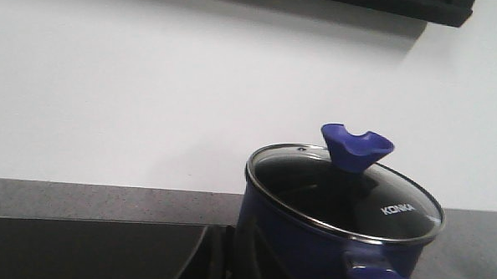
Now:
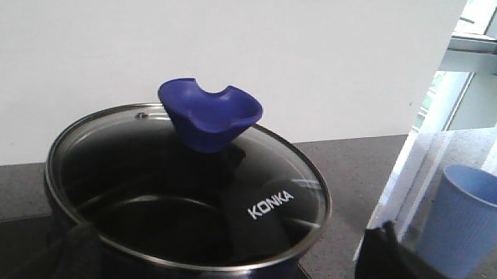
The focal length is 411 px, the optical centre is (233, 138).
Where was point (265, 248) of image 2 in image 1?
[394, 232]
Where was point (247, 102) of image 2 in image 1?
[382, 141]
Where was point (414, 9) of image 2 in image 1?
out of view
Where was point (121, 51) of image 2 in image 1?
[275, 112]
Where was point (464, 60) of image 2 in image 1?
out of view
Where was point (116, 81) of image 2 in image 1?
[268, 134]
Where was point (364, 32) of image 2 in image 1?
[488, 108]
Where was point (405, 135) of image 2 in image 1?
out of view
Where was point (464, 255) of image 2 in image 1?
out of view
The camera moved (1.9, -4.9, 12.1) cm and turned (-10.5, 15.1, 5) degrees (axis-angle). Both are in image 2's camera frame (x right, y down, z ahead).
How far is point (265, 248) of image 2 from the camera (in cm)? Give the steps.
Match in image 1: (394, 232)
Lens distortion: small
Without the rotation = (394, 232) rotated by (10.5, -15.1, -5) degrees = (280, 143)
Disparity in y = 143 - 248 = -105 px
Pixels from centre = 143 - 138 = 5 px
Depth = (focal length · move down - pixels from centre · move ahead) / disparity = (411 · (-4.9) - 5 · 12.1) / (-105) = (-2013.9 - 60.5) / (-105) = -2074.4 / (-105) = 19.8 cm
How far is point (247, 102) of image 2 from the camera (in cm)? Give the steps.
Match in image 1: (382, 141)
Lens distortion: small
Without the rotation = (382, 141) rotated by (10.5, -15.1, -5) degrees = (266, 59)
Disparity in y = 59 - 102 = -43 px
Pixels from centre = 59 - 138 = -79 px
Depth = (focal length · move down - pixels from centre · move ahead) / disparity = (411 · (-4.9) - (-79) · 12.1) / (-43) = (-2013.9 - (-955.9)) / (-43) = -1058 / (-43) = 24.6 cm
